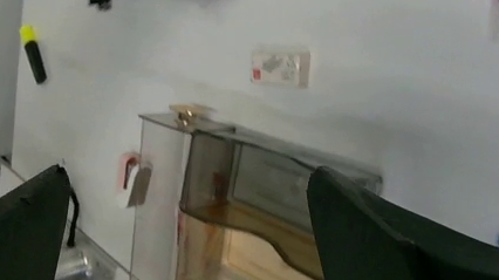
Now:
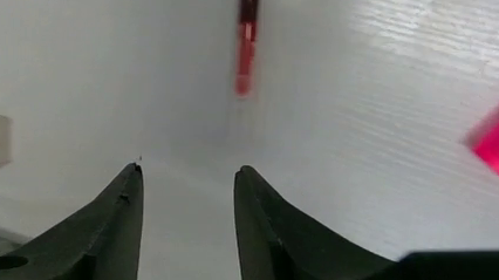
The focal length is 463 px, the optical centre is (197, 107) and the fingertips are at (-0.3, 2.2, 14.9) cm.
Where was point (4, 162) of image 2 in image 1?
[303, 83]
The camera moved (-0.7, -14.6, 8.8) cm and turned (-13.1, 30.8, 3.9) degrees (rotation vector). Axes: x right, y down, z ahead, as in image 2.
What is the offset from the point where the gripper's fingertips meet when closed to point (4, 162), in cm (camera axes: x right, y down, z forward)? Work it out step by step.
In image 1: (303, 83)
Lens distortion: small
Corrected for the turn = (303, 83) rotated by (13.1, -30.8, -3.9) degrees = (39, -30)
Disparity in y = -30 - 162 = -192 px
Pixels from centre = -30 - 107 = -137 px
Depth = (focal length * move down - pixels from centre * move ahead) / disparity = (463 * (-14.6) - (-137) * 8.8) / (-192) = (-6759.8 - (-1205.6)) / (-192) = -5554.2 / (-192) = 28.9 cm
Right of the camera = (x - centre x) * depth / focal length = (4 - 197) * 28.9 / 463 = -12.0 cm
Down from the camera = (y - centre y) * depth / focal length = (162 - 107) * 28.9 / 463 = 3.4 cm
From the fingertips = (right, down, depth) - fingertips = (-12.0, 3.4, 28.9) - (-0.3, 2.2, 14.9) = (-11.7, 1.2, 14.0) cm
Between the fingers? no
